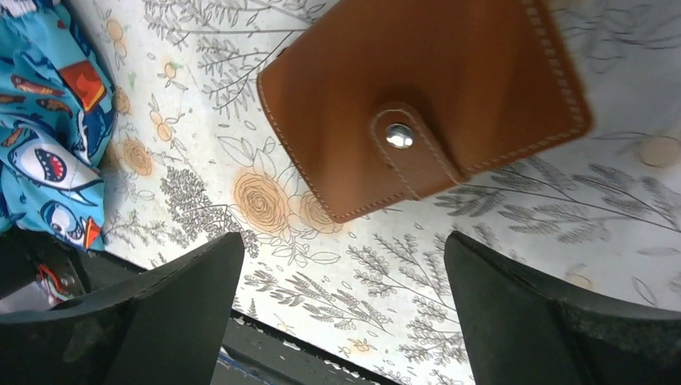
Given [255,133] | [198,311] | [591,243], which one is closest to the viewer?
[198,311]

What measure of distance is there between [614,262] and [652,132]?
5.2 cm

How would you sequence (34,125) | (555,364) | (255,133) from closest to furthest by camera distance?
(555,364) → (255,133) → (34,125)

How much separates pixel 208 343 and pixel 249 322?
0.583ft

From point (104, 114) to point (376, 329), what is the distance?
216mm

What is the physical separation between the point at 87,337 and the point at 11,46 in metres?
0.24

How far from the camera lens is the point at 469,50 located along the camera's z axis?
0.10 metres

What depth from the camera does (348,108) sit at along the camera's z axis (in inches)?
5.10

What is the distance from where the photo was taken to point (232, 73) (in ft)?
0.58

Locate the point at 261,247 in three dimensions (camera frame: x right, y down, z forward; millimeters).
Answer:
(-51, 35, 229)

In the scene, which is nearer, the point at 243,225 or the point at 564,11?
the point at 564,11

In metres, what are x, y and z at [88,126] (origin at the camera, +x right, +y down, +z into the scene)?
(-0.159, -0.042, 0.225)

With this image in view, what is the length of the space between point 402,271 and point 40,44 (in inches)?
9.09

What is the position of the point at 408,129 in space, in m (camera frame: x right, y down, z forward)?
(0.023, -0.021, 0.119)

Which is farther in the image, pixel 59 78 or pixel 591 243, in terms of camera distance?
pixel 59 78

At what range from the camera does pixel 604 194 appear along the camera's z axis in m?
0.13

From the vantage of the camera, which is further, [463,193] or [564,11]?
[463,193]

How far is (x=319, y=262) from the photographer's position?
0.687 feet

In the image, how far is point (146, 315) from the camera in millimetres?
79

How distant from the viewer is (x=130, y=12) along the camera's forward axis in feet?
0.63

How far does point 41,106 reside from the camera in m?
0.23

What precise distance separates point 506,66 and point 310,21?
0.08m

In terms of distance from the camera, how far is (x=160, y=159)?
0.24m
